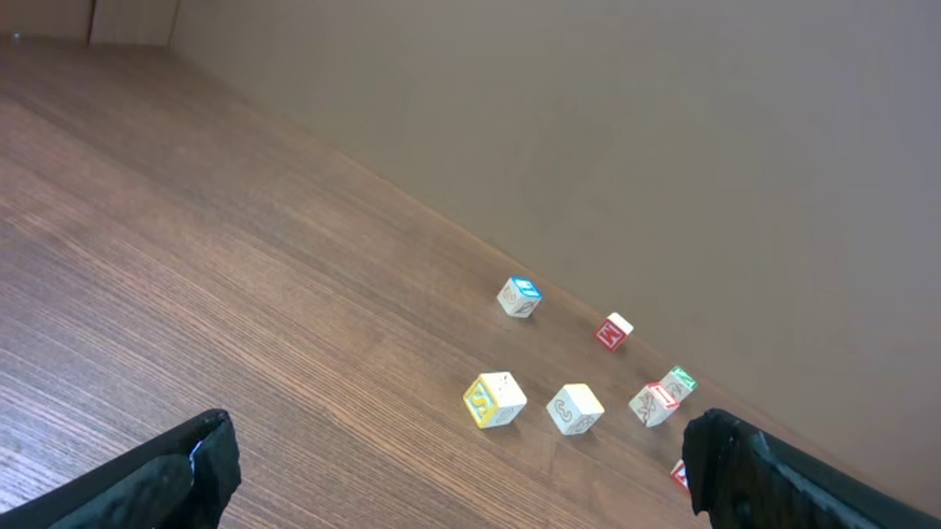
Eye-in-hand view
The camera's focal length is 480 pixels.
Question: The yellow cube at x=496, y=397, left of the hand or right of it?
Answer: It's right for the yellow cube at x=496, y=397.

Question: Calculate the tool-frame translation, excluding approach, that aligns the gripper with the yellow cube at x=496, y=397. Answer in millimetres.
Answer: Shift 17 mm to the right and 161 mm down.

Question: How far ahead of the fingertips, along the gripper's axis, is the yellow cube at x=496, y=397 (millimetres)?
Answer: 193 mm or so.

